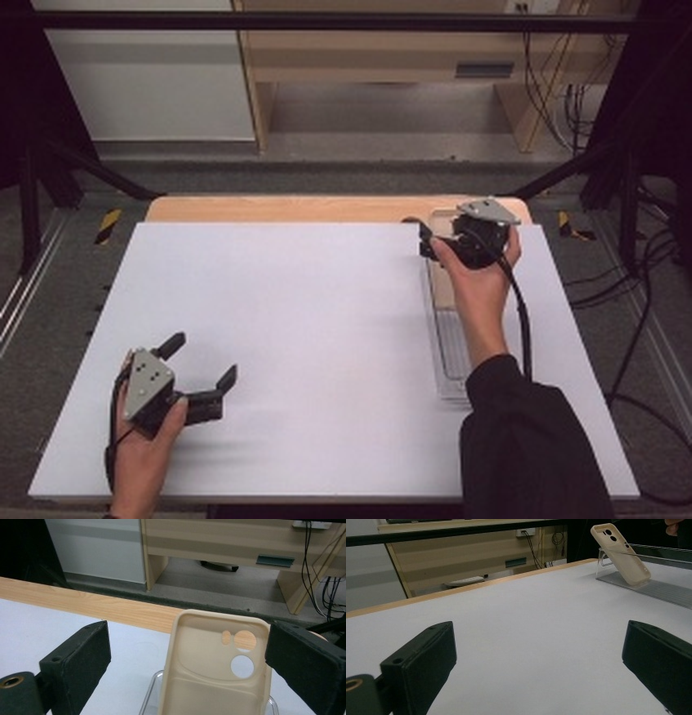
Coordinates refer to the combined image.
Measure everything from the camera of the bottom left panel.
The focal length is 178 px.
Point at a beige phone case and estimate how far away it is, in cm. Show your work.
Position in the image: (212, 681)
Edge pixels: (166, 661), (271, 672)
Span in the image = √((271 − 166)² + (672 − 661)²) = 106 px
Real span ≈ 8.3 cm
Depth = focal length × real span ÷ span in the image = 178 × 8.3 ÷ 106 = 13.9 cm
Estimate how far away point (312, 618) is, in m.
1.319
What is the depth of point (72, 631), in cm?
29.4
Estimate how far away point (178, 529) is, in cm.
118.3
